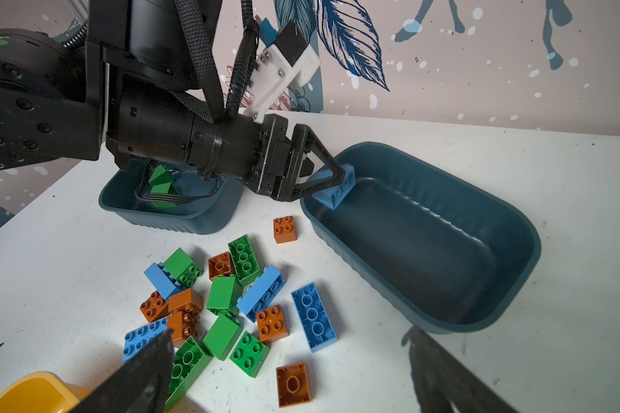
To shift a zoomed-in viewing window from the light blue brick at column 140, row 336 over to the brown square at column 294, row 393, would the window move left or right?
right
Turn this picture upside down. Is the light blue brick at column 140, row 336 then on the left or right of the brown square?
right
